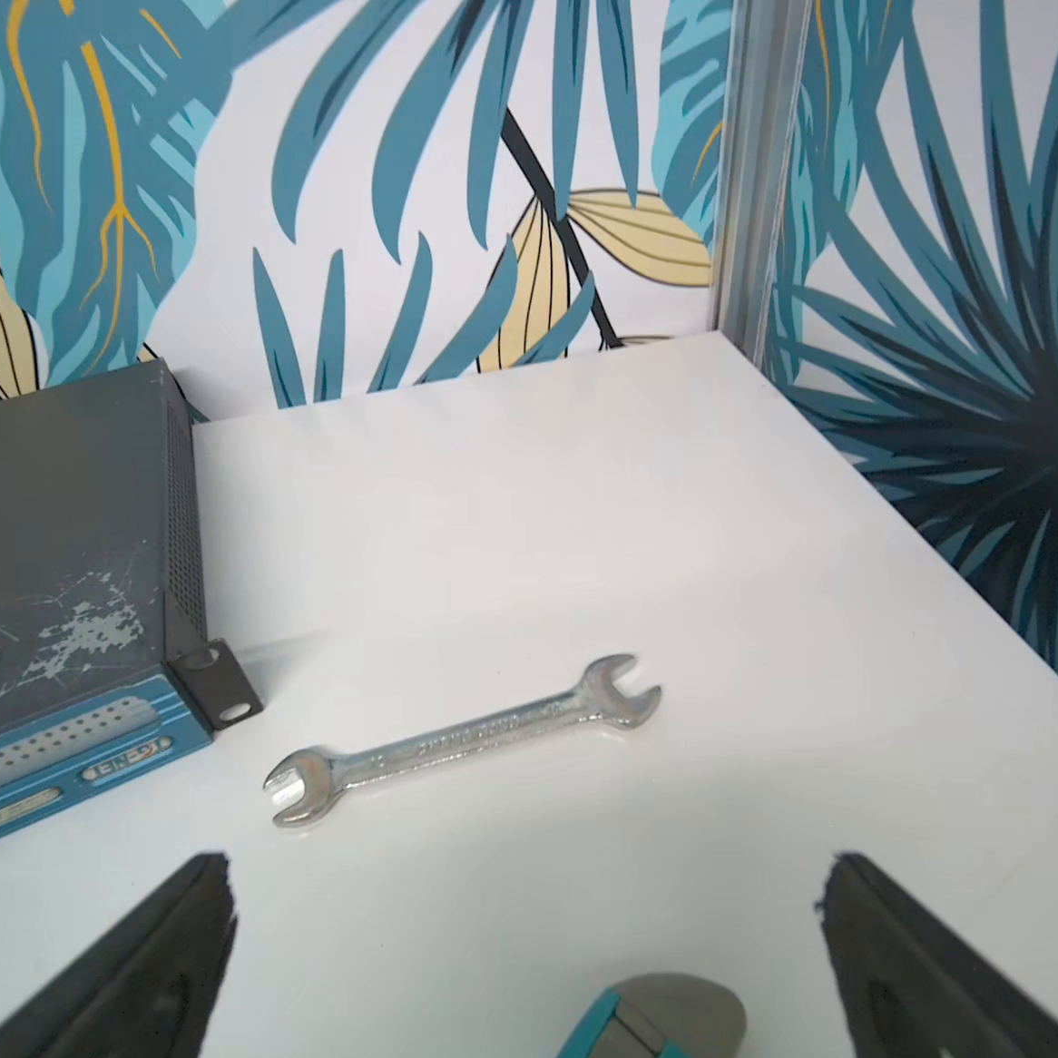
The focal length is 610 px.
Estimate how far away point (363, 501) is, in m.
0.361
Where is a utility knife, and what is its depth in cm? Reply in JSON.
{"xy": [648, 1033], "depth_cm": 15.5}
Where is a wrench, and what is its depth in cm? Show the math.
Position in the image: (465, 739)
Edge pixels: (270, 795), (623, 691)
Apparent size = sqrt((623 - 270)^2 + (795 - 691)^2) = 368 px
Real size: about 14.0 cm
Depth = focal length * real size / apparent size = 610 * 14.0 / 368 = 23.2 cm
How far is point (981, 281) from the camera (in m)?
0.311
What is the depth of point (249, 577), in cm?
31.8
